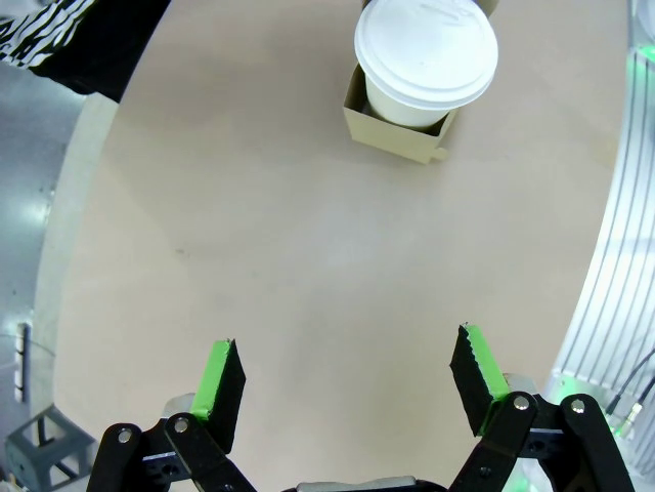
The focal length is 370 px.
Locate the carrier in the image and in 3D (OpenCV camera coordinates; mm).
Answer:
(398, 132), at (59, -98, 293)

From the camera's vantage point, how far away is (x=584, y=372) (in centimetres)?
46.5

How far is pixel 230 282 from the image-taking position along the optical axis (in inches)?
15.40

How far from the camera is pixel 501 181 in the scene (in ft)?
1.149

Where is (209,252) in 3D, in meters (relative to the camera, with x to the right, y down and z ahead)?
(-0.130, 0.001, 0.394)

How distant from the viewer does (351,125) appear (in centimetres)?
32.4

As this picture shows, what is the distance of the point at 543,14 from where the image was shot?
33.5 cm

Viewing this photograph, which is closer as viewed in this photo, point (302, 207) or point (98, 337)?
point (302, 207)

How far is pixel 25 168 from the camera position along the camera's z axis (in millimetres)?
1420

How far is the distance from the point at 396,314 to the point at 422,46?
0.255 m

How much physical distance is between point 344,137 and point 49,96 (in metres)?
1.900

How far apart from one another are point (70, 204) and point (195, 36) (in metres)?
1.372

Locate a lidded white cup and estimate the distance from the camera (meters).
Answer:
[427,53], 0.192 meters

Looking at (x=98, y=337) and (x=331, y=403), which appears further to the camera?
(x=98, y=337)

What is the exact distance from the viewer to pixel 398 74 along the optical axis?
0.643 feet

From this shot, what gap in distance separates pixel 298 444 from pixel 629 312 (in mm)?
546

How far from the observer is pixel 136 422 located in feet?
1.358

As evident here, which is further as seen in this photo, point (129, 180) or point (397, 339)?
point (129, 180)

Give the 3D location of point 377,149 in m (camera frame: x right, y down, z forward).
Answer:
(0.051, -0.104, 0.368)
